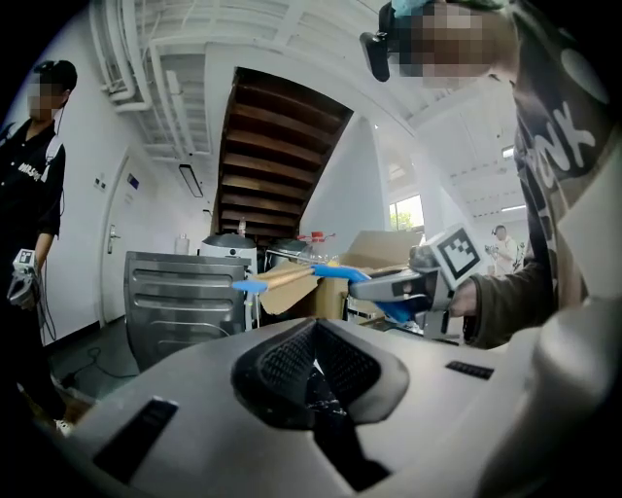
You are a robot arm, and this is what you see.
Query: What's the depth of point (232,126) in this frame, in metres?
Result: 1.205 metres
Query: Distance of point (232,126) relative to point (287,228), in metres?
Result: 1.727 metres
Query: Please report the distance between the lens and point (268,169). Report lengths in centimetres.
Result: 163.2 centimetres
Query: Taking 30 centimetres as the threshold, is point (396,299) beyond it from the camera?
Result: No
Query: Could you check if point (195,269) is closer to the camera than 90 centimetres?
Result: Yes
